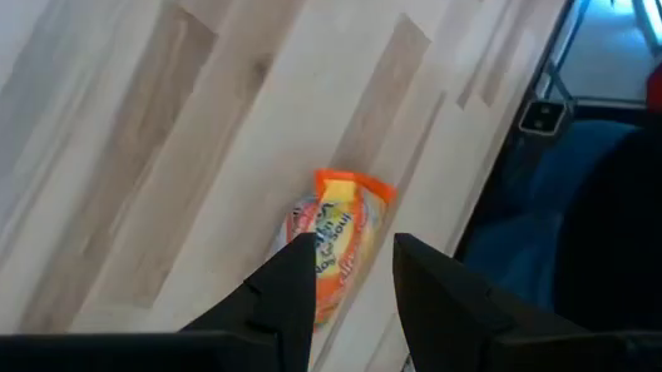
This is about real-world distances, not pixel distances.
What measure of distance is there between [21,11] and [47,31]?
13 millimetres

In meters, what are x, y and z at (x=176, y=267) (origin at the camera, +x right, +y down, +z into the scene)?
(-0.109, 0.057, 0.282)

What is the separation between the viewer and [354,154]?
361 millimetres

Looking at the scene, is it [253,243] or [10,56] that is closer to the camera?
[10,56]

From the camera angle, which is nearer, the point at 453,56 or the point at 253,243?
the point at 253,243

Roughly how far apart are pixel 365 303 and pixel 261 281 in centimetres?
35.6

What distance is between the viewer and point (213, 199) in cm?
28.9

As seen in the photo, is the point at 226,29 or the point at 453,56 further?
the point at 453,56

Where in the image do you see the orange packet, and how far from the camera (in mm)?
(332, 241), 320 mm

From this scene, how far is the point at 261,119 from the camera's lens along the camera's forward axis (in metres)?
0.298

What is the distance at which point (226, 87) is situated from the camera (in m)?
0.276

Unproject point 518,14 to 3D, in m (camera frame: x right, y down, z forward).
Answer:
(0.214, -0.197, 0.467)

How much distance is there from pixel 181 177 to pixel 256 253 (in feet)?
0.290

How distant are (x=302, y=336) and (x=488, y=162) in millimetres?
463

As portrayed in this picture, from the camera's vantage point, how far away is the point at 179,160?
0.268 m

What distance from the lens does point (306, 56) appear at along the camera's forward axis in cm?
31.0

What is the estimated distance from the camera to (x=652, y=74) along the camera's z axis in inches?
122.78

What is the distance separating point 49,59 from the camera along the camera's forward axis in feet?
0.695
